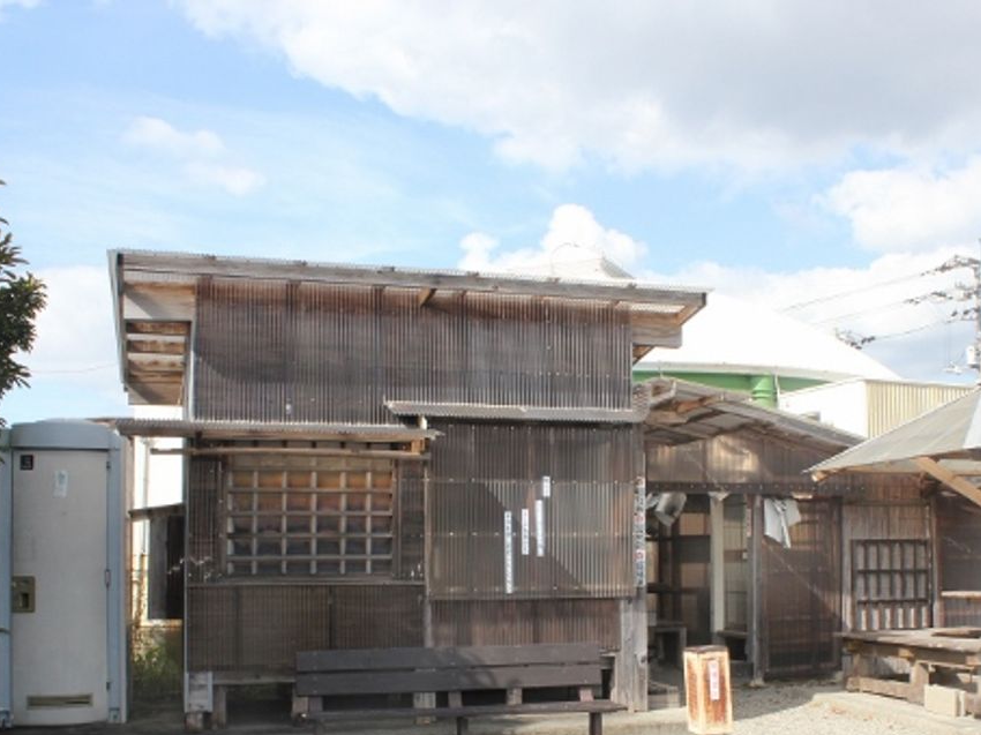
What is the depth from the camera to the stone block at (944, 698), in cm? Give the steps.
Edges: (923, 701), (964, 701)
Physical size across the view: about 35.4 cm
Apparent size = 964 - 923 = 41 px
Focal length: about 1180 px
Depth = focal length * physical size / apparent size = 1180 * 35.4 / 41 = 1018.8 cm
